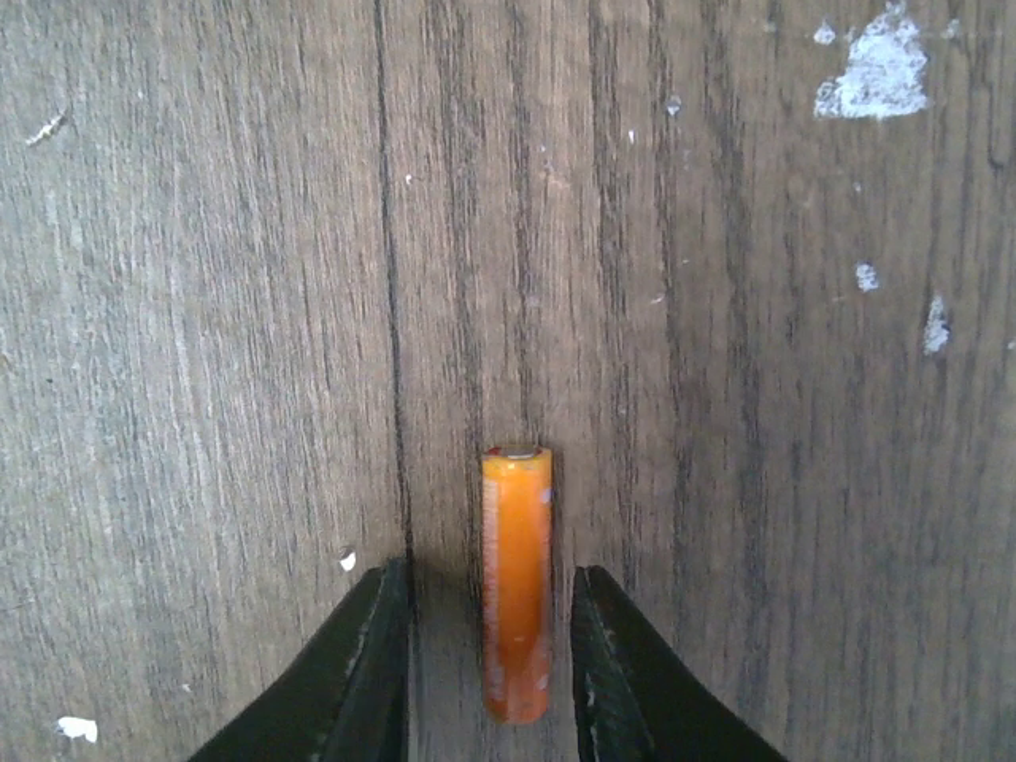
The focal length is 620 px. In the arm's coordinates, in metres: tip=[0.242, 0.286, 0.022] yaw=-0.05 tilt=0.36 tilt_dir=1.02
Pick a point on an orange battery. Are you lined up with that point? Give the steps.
Orange battery: at (516, 580)
Going straight down, the gripper lands at: (514, 603)
Gap right in the picture ≈ 0.001 m
Gap up in the picture ≈ 0.003 m
Picture right, in the arm's axes = (cos(yaw), sin(yaw)) = (cos(-0.05), sin(-0.05)) = (0.999, -0.050)
Picture up, in the arm's axes = (-sin(yaw), cos(yaw)) = (0.050, 0.999)
Move = gap right × picture right + gap up × picture up = 0.001 × (0.999, -0.050) + 0.003 × (0.050, 0.999) = (0.001, 0.003) m
New position = tip + move = (0.242, 0.286) + (0.001, 0.003) = (0.243, 0.289) m
Length of the move = √(0.001² + 0.003²) = 0.003 m
Lined up (within 0.02 m)? 0.003 < 0.02, so yes
